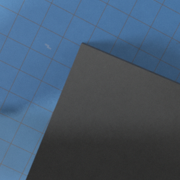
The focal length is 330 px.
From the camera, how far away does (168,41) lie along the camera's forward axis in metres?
0.119

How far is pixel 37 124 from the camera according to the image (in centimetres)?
12.3

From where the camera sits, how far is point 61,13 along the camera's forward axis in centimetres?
11.7

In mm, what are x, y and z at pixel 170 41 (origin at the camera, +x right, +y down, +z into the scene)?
(30, -18, 119)

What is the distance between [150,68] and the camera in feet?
0.396

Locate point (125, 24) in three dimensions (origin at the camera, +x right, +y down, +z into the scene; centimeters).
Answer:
(1.3, -2.4, 11.8)

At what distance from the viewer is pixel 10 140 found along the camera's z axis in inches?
4.88

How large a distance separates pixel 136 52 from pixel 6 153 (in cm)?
6.2

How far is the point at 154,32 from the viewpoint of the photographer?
4.68 inches

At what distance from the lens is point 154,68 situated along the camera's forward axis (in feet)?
0.396

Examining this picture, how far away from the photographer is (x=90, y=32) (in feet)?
0.389

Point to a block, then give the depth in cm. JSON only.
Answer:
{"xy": [128, 137], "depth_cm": 7.9}
